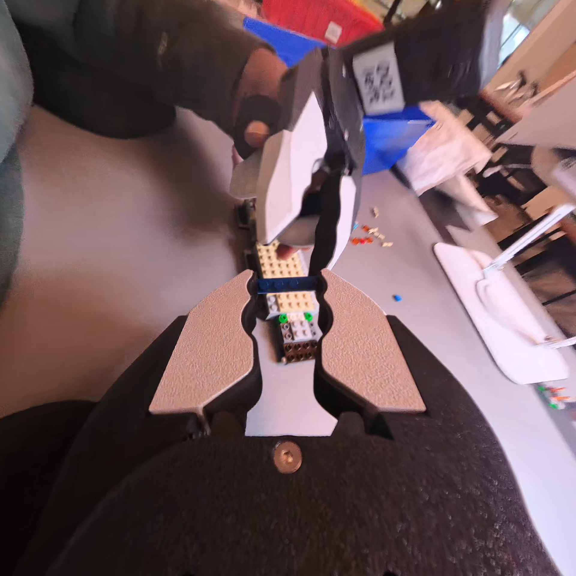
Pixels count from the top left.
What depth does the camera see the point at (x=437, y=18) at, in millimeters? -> 130
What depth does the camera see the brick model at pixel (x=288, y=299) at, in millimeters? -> 205
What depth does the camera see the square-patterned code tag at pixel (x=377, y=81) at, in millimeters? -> 167
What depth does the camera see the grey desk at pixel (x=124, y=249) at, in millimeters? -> 192
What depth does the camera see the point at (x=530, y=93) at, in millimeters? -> 1757
